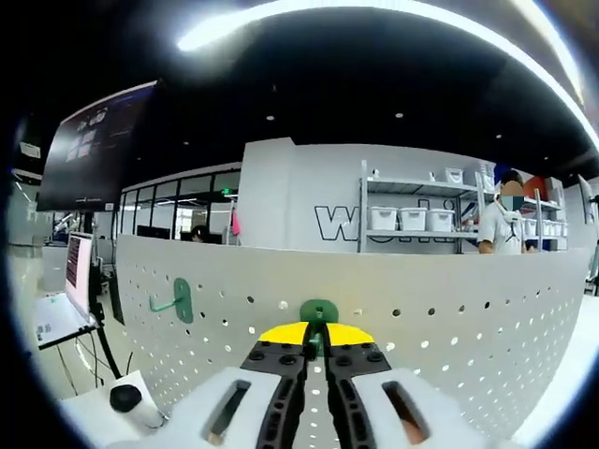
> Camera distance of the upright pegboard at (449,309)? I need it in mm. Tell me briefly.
102 millimeters from the camera.
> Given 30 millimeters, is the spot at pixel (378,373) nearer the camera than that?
No.
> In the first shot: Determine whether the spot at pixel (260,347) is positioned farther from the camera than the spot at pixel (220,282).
No.
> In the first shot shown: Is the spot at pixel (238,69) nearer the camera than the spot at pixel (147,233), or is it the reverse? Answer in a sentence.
The closer one is the spot at pixel (238,69).
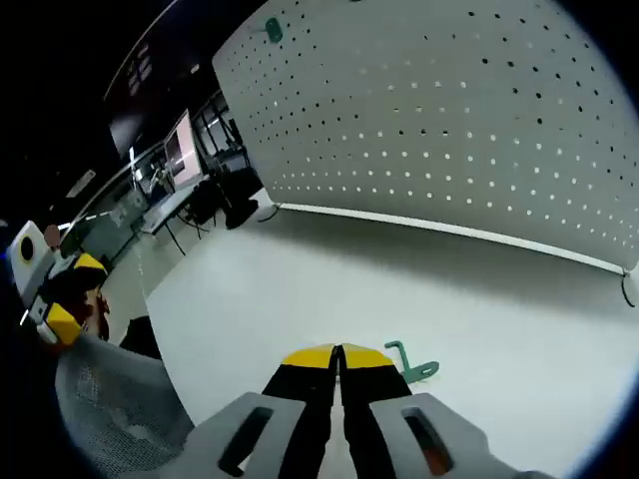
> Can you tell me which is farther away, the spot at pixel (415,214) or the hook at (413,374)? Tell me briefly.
the spot at pixel (415,214)
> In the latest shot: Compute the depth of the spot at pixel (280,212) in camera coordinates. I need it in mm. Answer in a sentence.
It's about 438 millimeters away.
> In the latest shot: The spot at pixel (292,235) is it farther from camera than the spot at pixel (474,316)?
Yes.
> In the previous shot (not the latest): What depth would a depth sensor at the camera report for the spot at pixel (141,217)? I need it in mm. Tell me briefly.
Roughly 3662 millimeters.
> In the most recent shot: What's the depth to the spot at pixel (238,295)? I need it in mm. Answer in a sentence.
The spot at pixel (238,295) sits about 277 millimeters away.
